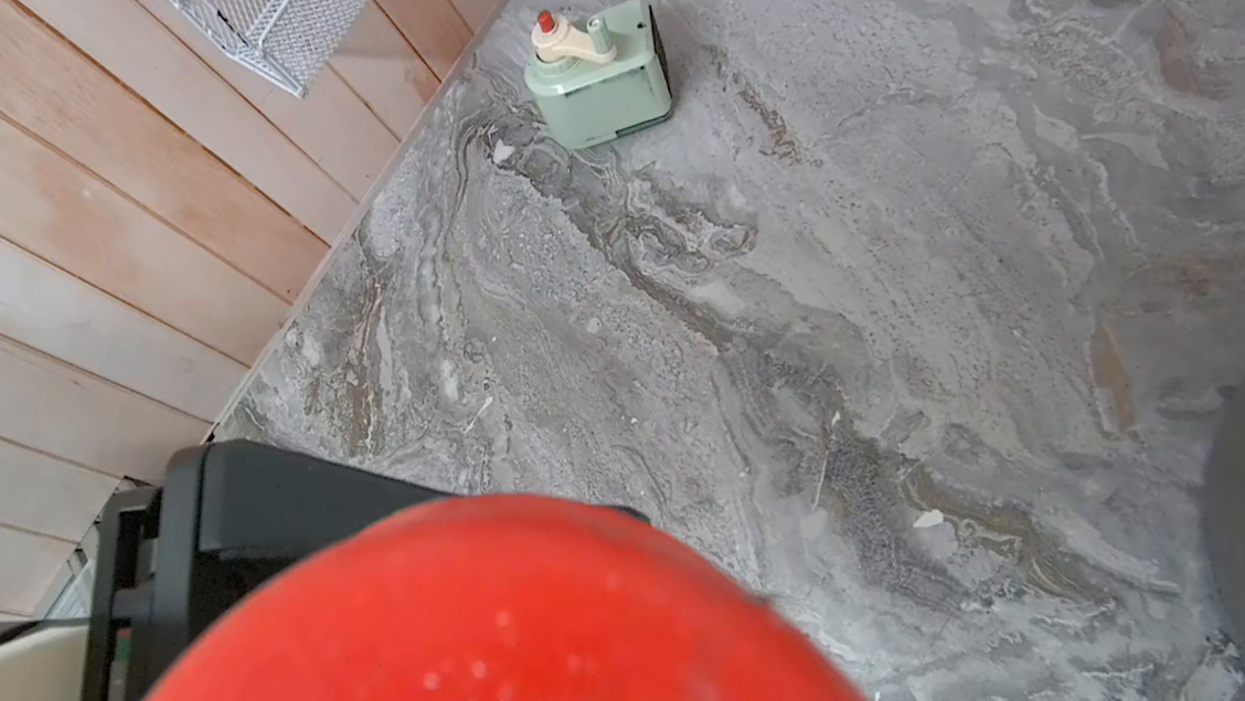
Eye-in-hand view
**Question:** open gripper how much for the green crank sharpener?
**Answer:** 89mm

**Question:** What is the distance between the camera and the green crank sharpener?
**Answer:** 469mm

